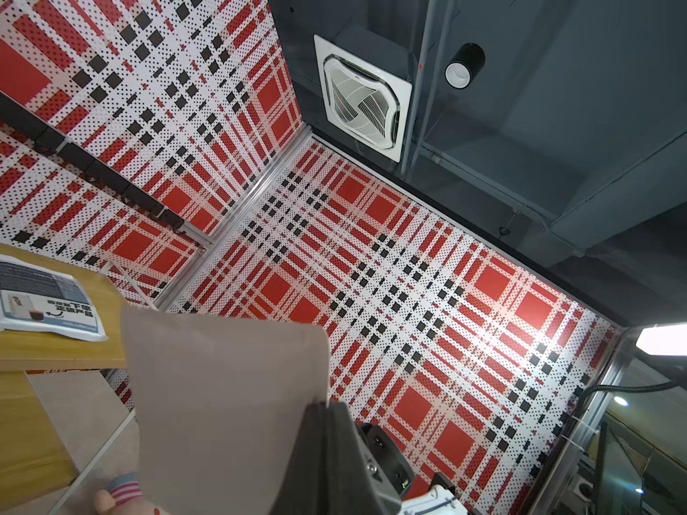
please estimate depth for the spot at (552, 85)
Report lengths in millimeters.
2313 millimeters
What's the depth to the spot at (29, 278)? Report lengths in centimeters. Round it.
28 centimeters
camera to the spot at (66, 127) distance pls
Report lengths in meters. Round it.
0.45 meters
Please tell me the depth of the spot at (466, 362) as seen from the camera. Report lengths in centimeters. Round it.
76 centimeters
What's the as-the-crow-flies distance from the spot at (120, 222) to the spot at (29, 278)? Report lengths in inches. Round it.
16 inches
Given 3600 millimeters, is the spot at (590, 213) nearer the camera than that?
yep
